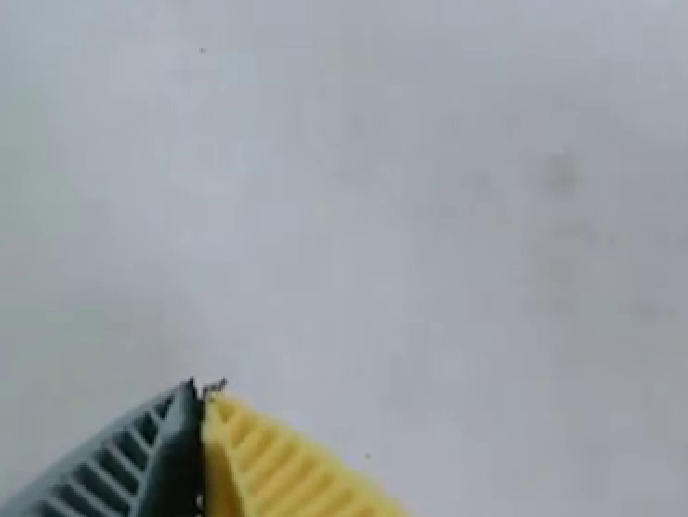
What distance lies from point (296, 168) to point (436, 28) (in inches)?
1.85

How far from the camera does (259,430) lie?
0.118 meters

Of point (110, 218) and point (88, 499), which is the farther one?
point (110, 218)

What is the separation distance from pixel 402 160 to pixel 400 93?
1.7cm

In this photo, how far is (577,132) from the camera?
190 mm

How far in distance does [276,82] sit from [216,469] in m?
0.109

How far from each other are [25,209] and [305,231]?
6.6 centimetres

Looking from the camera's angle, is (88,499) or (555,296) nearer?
(88,499)

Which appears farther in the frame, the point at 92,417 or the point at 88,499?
the point at 92,417

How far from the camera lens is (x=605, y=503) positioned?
0.542ft

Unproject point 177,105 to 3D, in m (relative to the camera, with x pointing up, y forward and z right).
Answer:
(0.036, 0.196, -0.039)

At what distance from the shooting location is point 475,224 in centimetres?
18.4

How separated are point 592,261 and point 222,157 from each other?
8.3 centimetres

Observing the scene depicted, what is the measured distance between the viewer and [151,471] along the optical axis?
103 mm

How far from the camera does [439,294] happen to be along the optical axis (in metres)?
0.179

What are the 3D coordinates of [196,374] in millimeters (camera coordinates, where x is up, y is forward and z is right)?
(-25, 175, -31)

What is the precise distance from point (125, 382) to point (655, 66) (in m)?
0.135

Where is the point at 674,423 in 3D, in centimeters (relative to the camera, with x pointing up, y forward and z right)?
(-3.2, 17.0, 6.3)

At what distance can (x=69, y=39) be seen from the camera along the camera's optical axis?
205 millimetres

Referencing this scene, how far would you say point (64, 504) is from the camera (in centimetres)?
9.6

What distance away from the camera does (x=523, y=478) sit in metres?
0.167
